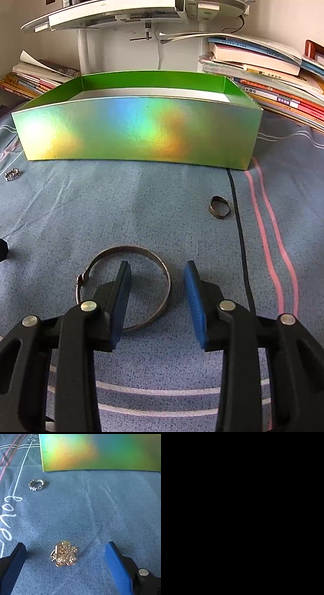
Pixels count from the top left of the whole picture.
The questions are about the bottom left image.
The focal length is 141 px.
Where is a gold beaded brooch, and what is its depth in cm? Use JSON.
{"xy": [64, 553], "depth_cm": 11.8}
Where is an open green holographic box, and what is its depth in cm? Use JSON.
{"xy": [110, 453], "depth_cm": 18.6}
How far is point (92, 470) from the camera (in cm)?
21.0
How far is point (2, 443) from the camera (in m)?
0.305
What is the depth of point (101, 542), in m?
0.129
